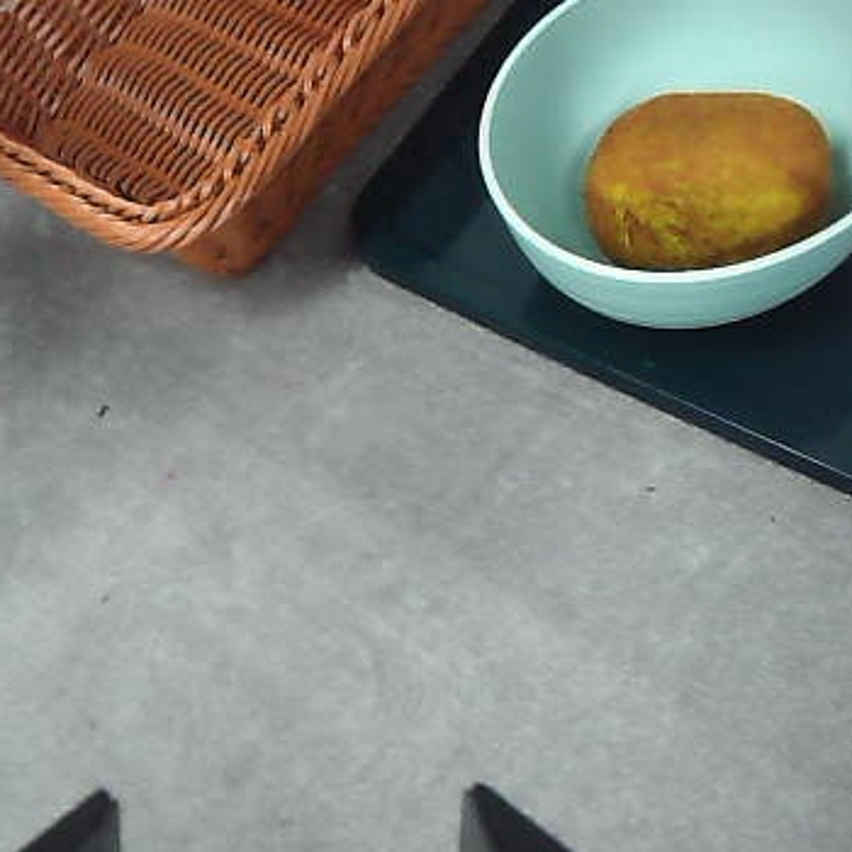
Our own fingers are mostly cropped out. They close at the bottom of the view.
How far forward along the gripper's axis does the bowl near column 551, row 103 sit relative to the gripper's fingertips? 0.272 meters.
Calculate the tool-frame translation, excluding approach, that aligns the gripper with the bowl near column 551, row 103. Shift 0.084 meters to the right and 0.081 meters up.
